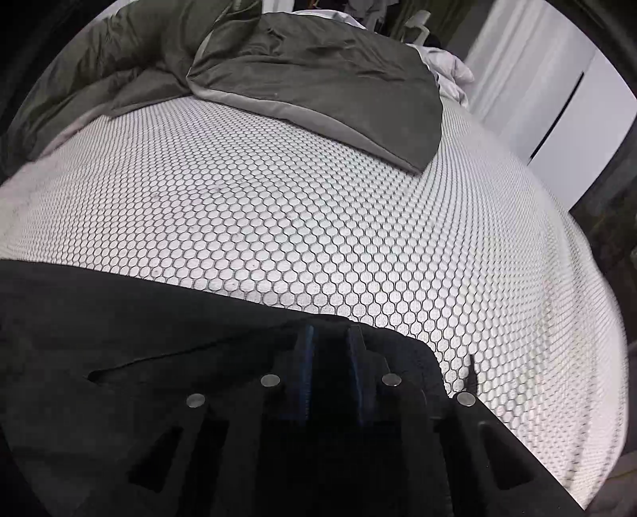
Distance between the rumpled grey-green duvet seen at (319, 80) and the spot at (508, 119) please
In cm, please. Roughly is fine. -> Around 158 cm.
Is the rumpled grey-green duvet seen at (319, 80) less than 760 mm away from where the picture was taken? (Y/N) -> Y
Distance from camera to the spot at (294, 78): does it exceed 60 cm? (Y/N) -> N
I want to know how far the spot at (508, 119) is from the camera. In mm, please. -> Somewhere near 1038 mm.
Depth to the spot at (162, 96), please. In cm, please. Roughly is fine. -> Its depth is about 29 cm.
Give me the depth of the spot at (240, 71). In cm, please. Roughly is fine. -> Somewhere near 31 cm.
